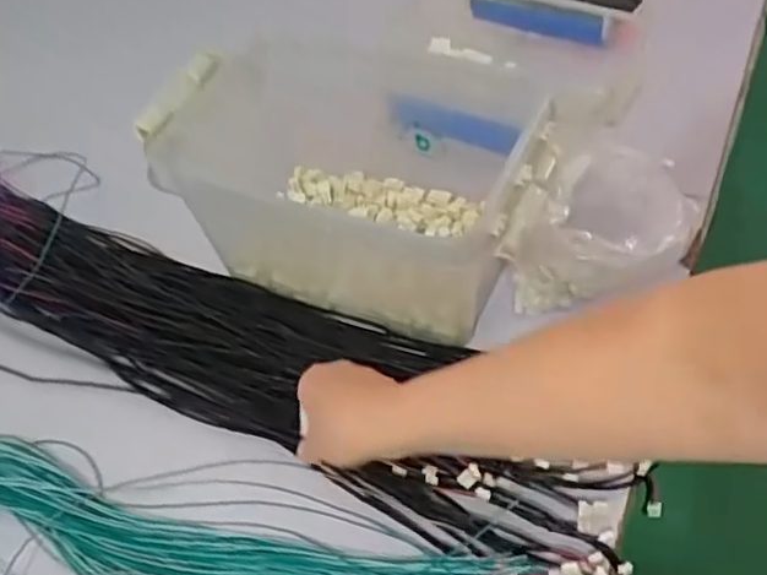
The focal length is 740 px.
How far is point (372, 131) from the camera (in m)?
0.539
